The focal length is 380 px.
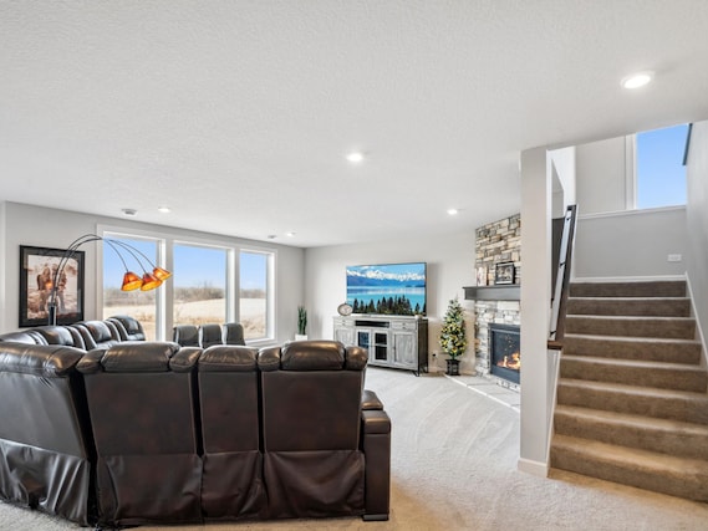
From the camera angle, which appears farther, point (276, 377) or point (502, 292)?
point (502, 292)

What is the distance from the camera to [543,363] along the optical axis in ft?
9.30

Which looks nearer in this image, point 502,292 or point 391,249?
point 502,292

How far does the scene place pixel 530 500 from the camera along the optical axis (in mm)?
2558

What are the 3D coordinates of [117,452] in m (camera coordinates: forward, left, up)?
(2.15, 1.38, -1.09)

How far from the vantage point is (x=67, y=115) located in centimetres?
222

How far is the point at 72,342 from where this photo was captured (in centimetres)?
400

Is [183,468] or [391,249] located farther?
[391,249]

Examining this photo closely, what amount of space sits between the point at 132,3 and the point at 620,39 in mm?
1954

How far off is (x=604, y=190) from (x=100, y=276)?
733cm

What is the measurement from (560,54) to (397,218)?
3761mm

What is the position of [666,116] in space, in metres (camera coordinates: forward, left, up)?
(2.43, -1.92, 0.92)

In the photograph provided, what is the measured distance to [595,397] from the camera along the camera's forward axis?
3296 millimetres

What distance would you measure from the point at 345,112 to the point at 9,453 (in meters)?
3.02

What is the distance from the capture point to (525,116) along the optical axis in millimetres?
2371

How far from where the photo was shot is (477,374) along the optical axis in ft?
20.7

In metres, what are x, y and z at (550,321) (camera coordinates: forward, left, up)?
(3.10, -1.56, -0.45)

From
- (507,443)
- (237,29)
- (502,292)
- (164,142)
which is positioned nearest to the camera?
(237,29)

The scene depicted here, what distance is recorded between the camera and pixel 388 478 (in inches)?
91.1

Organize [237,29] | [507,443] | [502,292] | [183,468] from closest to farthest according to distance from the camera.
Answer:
[237,29], [183,468], [507,443], [502,292]

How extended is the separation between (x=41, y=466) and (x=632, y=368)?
4.48 m

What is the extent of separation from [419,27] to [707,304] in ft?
11.4

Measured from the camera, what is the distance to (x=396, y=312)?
288 inches
